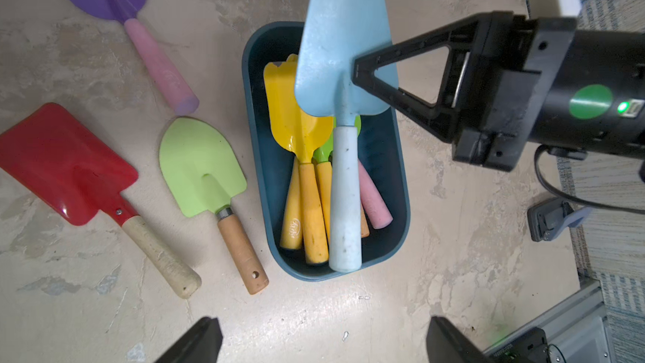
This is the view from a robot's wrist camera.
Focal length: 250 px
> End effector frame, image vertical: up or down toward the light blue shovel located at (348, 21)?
up
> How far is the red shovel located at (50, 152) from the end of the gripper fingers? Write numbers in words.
twenty-eight centimetres
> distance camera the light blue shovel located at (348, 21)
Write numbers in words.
sixteen centimetres
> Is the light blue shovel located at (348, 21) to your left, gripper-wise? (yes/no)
no
